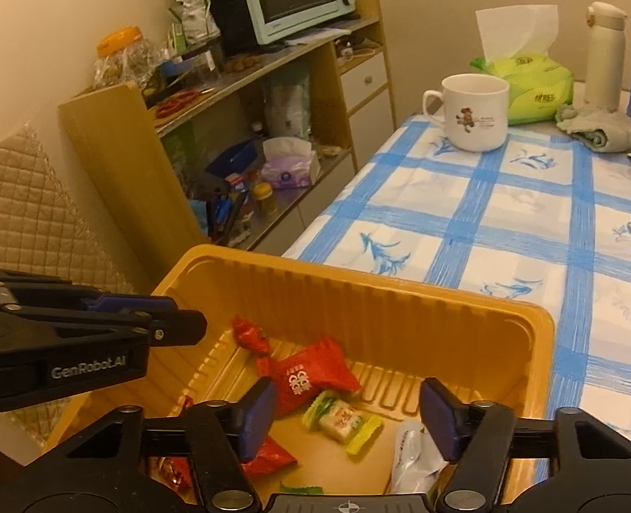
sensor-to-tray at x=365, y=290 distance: 24.5 centimeters.
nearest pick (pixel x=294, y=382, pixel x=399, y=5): Pixel x=294, y=382.
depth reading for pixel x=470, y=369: 23.2 centimeters.
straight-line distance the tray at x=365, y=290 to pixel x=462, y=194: 22.0 centimeters.
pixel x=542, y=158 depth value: 42.5 centimeters.
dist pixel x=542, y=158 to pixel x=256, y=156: 82.7 centimeters.
